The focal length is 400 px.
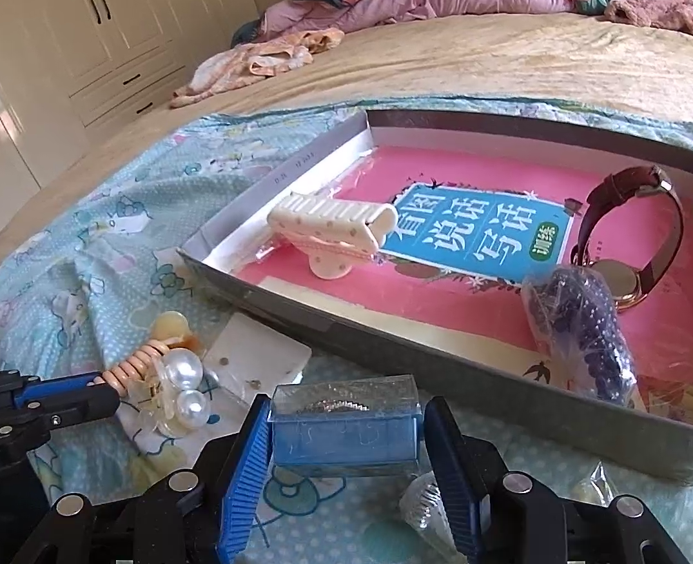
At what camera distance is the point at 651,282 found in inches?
5.96

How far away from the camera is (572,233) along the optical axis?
207mm

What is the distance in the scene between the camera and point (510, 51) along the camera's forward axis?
1.969 ft

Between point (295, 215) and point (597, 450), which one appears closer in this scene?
point (597, 450)

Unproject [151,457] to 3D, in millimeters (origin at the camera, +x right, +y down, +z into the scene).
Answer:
(-101, 88, 171)

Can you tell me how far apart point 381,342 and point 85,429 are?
0.688 feet

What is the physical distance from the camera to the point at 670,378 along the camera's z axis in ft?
0.42

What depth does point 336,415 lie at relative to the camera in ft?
0.34

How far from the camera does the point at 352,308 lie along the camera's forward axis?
211mm

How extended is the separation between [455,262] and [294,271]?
0.324 ft

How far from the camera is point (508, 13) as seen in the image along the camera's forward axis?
1076 mm

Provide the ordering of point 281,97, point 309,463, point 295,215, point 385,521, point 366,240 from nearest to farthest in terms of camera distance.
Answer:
point 309,463
point 385,521
point 366,240
point 295,215
point 281,97

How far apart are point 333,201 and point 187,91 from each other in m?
1.09

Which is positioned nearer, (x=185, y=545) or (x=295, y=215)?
(x=185, y=545)

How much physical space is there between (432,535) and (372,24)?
62.50 inches

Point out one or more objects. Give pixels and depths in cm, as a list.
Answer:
- brown-strapped watch (637, 233): 19.4 cm
- grey box (483, 394): 13.8 cm
- cream hair clip (334, 226): 21.0 cm
- pink book (438, 297): 20.1 cm

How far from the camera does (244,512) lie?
0.08m

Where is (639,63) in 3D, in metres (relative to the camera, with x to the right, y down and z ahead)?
(0.516, -0.402, 0.480)
